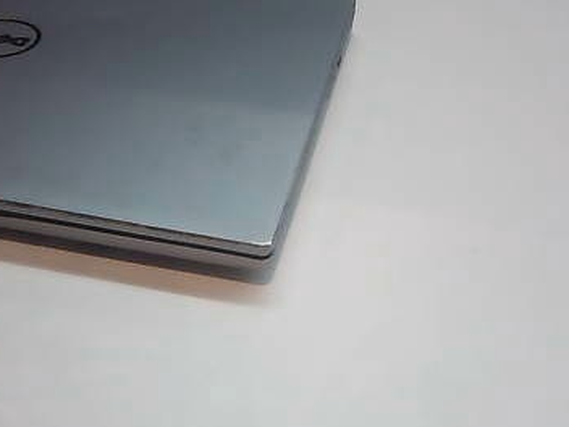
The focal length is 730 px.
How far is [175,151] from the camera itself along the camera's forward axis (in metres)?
0.30

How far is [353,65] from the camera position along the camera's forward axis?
409mm

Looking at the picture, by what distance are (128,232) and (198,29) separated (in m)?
0.15

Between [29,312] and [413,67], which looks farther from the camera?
[413,67]

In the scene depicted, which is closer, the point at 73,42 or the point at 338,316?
the point at 338,316

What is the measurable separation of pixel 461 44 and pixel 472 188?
140 mm

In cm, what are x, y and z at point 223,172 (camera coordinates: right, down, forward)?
(-2.4, -1.6, 29.3)

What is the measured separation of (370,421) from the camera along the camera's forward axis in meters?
0.23

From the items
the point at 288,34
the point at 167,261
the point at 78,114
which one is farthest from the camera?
the point at 288,34

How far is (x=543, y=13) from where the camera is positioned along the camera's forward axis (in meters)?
0.47

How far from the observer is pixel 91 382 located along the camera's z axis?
0.23 meters

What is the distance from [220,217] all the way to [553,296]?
0.423 feet

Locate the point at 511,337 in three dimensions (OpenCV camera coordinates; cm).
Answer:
(8.1, 4.4, 25.9)

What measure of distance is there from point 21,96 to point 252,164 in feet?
0.36

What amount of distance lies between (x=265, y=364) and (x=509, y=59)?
0.26m

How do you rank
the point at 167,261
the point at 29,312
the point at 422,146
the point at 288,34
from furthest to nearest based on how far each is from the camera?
the point at 288,34 → the point at 422,146 → the point at 167,261 → the point at 29,312

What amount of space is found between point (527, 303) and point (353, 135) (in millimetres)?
123

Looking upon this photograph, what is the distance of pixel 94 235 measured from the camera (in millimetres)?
273

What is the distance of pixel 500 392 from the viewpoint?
9.45 inches

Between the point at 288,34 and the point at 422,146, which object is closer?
the point at 422,146

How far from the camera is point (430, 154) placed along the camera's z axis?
1.132 feet

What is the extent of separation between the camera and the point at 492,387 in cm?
24.2

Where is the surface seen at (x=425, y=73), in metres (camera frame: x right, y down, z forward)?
(0.077, -0.076, 0.404)
